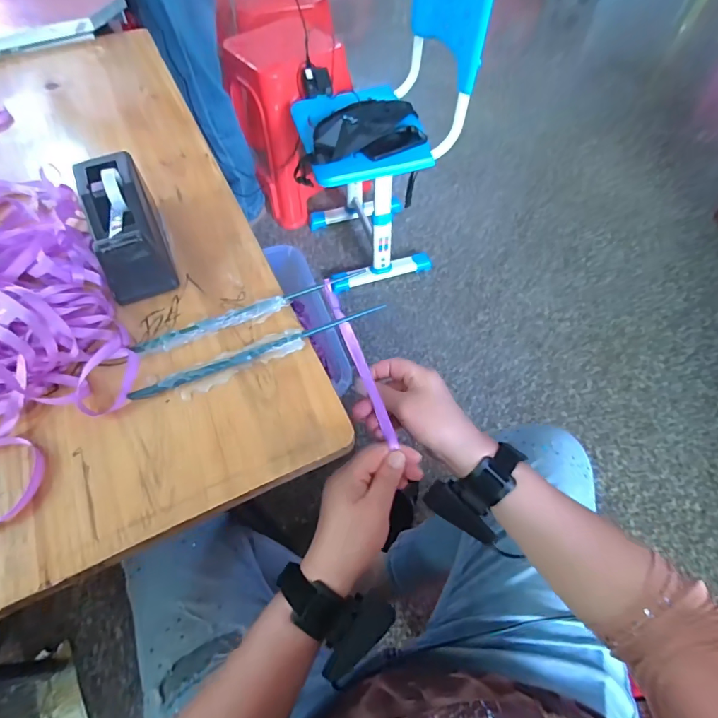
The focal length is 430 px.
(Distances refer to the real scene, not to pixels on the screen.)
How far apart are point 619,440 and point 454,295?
0.59m

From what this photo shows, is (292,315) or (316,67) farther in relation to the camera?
(316,67)

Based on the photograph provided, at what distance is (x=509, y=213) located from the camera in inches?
59.94

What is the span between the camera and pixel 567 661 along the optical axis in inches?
17.03

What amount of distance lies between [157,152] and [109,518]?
460 mm

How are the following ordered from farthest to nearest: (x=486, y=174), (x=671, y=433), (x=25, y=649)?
(x=486, y=174) > (x=671, y=433) > (x=25, y=649)

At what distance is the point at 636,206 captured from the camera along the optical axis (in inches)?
58.64

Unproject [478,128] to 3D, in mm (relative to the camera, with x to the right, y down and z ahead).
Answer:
(482, -926, 1727)

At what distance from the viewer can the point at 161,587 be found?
514 millimetres

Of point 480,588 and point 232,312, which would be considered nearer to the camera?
point 232,312

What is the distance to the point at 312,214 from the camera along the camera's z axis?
152.4 cm

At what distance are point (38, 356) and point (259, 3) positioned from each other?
1563 millimetres

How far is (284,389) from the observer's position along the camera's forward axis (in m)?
0.37

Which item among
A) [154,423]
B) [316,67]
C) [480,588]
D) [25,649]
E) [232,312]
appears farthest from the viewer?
[316,67]

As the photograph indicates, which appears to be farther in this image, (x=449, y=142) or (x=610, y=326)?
(x=610, y=326)

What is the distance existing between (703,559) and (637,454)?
0.24 meters

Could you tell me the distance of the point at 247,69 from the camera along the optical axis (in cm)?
122.7

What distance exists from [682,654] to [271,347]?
38.4 cm

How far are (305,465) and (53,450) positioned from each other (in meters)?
0.20

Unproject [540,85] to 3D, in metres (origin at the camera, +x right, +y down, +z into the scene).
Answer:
(0.835, -1.253, 1.968)

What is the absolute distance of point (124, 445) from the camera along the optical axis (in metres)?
0.34

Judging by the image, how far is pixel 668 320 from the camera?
4.121 feet

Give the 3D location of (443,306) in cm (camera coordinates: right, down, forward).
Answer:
(25.9, -16.1, 131.3)
